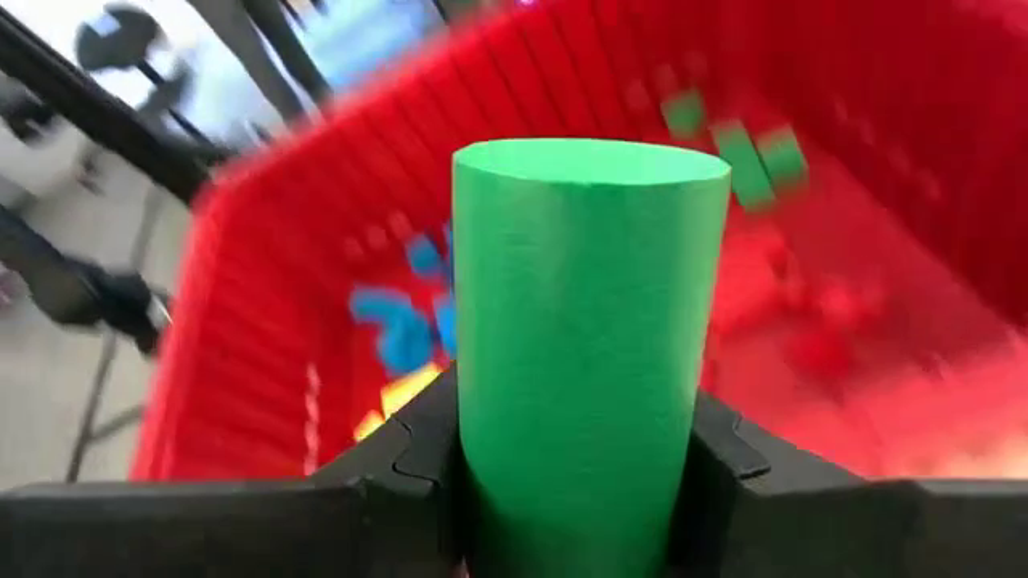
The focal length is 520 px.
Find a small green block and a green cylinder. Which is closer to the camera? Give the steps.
Small green block: pixel (683, 106), depth ~ 51.9 cm
Green cylinder: pixel (590, 215), depth ~ 5.2 cm
Compare the depths: 5.2 < 51.9
Closer to the camera: green cylinder
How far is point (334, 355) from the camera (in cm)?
52.8
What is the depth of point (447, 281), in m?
0.565
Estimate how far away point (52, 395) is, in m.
2.464
